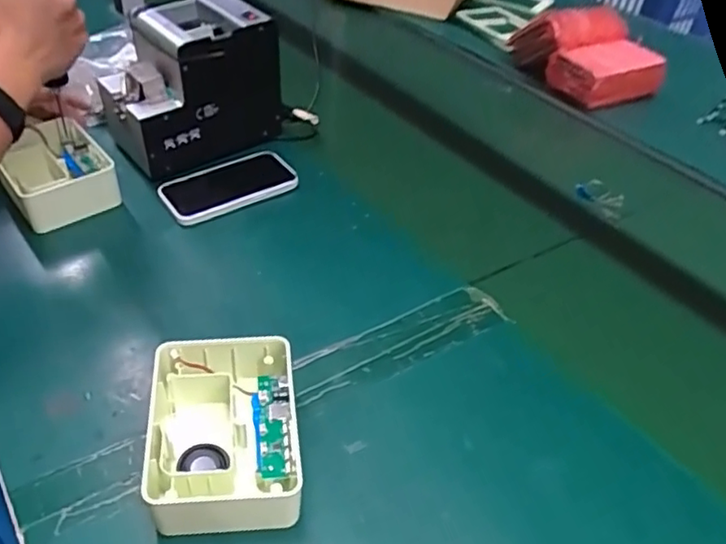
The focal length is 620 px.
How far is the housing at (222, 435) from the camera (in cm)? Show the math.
Edge pixels: (220, 339), (220, 533)
Real size ~ 14.5 cm
Apparent size = 533 - 339 = 194 px
Distance = focal length * real size / apparent size = 620 * 14.5 / 194 = 46.3 cm
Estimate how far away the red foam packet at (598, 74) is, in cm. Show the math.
Edge pixels: (546, 84), (666, 60)
Real size ~ 17.8 cm
Apparent size = sqrt((666 - 546)**2 + (84 - 60)**2) = 122 px
Distance = focal length * real size / apparent size = 620 * 17.8 / 122 = 90.5 cm
